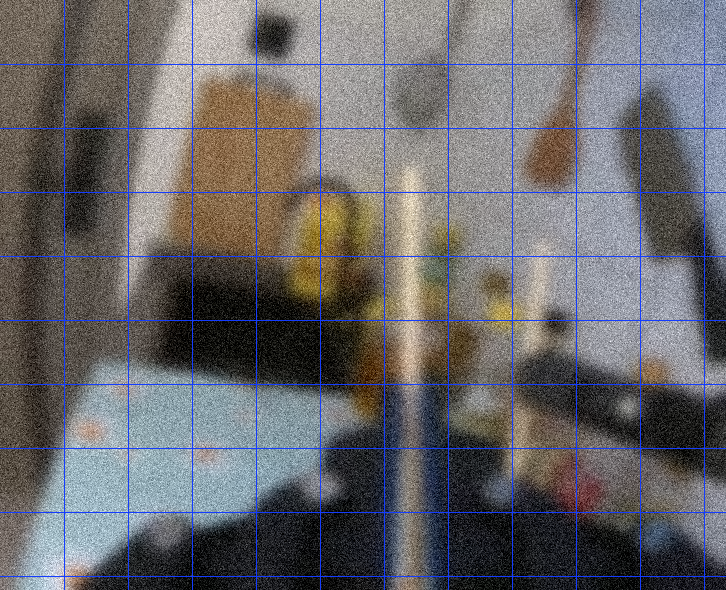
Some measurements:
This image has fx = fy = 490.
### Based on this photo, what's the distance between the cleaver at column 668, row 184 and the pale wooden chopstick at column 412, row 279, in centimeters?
40

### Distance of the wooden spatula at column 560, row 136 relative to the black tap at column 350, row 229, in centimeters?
51

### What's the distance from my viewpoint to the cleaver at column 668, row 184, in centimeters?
41

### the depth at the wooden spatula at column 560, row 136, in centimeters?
58

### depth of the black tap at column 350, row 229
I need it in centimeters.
101

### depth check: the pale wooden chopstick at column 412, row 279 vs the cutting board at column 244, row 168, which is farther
cutting board

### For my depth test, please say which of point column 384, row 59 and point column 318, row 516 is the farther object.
point column 384, row 59

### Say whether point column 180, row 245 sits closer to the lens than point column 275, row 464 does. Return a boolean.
False

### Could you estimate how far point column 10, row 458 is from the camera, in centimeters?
117

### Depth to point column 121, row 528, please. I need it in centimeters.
38

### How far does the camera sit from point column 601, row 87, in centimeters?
53

